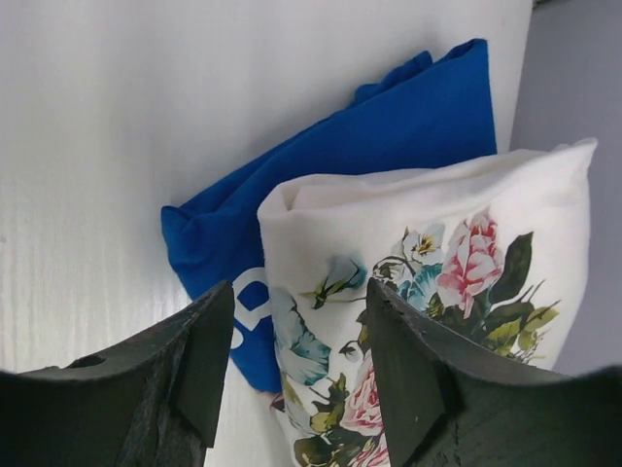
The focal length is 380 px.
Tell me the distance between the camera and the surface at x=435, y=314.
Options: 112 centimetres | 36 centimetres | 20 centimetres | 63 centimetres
20 centimetres

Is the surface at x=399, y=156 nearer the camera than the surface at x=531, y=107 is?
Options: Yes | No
Yes

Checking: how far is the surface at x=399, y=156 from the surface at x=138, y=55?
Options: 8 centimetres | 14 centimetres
14 centimetres

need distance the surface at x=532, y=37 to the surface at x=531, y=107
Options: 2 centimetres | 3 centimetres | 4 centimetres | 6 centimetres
6 centimetres

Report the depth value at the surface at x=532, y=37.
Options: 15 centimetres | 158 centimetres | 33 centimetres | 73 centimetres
33 centimetres

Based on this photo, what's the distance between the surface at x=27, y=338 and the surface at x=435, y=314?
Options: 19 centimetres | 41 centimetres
19 centimetres

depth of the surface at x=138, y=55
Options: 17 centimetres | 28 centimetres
17 centimetres

